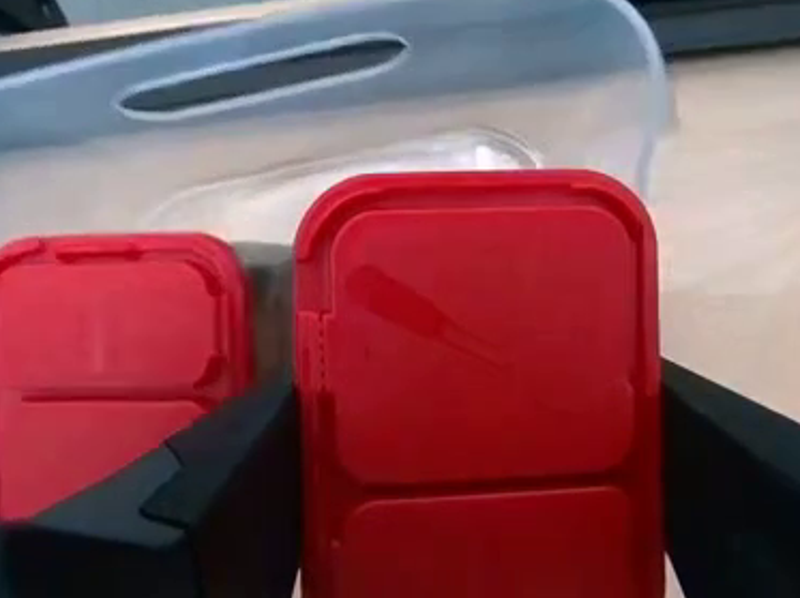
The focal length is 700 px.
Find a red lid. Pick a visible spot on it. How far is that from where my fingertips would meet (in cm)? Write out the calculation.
Where the fingertips would meet: at (469, 396), depth: about 11.0 cm
Red lid: at (477, 365), depth: about 8.5 cm
Forward = object depth - fingertip depth = 8.5 - 11.0 = -2.5 cm
Right of the fingertips: about -0.1 cm
Down from the fingertips: about -0.8 cm
Distance = sqrt(forward^2 + right^2 + down^2) = sqrt((-2.5)^2 + (-0.1)^2 + (-0.8)^2) = 2.6 cm
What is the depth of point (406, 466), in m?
0.09
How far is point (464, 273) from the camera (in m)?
0.09
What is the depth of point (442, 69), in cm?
19.0
